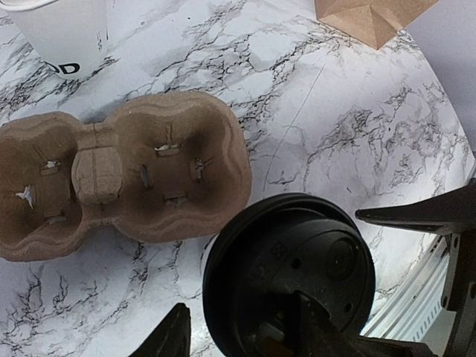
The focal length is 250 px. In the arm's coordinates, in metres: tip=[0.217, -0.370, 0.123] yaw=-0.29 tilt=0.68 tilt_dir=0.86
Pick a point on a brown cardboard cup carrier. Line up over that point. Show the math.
Brown cardboard cup carrier: at (123, 175)
Going straight down, the gripper lands at: (244, 314)
Offset right in the picture ≈ -0.060 m
Offset up in the picture ≈ 0.071 m
Picture right, in the arm's axes = (cos(yaw), sin(yaw)) = (cos(-0.29), sin(-0.29)) = (0.958, -0.286)
Picture up, in the arm's axes = (-sin(yaw), cos(yaw)) = (0.286, 0.958)
Move = offset right · picture right + offset up · picture up = -0.060 · (0.958, -0.286) + 0.071 · (0.286, 0.958) = (-0.037, 0.085) m
Goal = tip + move = (0.217, -0.370) + (-0.037, 0.085) = (0.180, -0.285) m
Distance to move = √((-0.037)² + 0.085²) = 0.093 m
Already lined up (within 0.02 m)? 0.093 ≥ 0.02, so no
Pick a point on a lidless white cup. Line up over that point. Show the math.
Lidless white cup: at (67, 34)
Going straight down, the gripper lands at: (244, 314)
Offset right in the picture ≈ -0.118 m
Offset up in the picture ≈ 0.169 m
Picture right, in the arm's axes = (cos(yaw), sin(yaw)) = (cos(-0.29), sin(-0.29)) = (0.958, -0.286)
Picture up, in the arm's axes = (-sin(yaw), cos(yaw)) = (0.286, 0.958)
Move = offset right · picture right + offset up · picture up = -0.118 · (0.958, -0.286) + 0.169 · (0.286, 0.958) = (-0.065, 0.196) m
Goal = tip + move = (0.217, -0.370) + (-0.065, 0.196) = (0.152, -0.174) m
Distance to move = √((-0.065)² + 0.196²) = 0.206 m
Already lined up (within 0.02 m)? 0.206 ≥ 0.02, so no
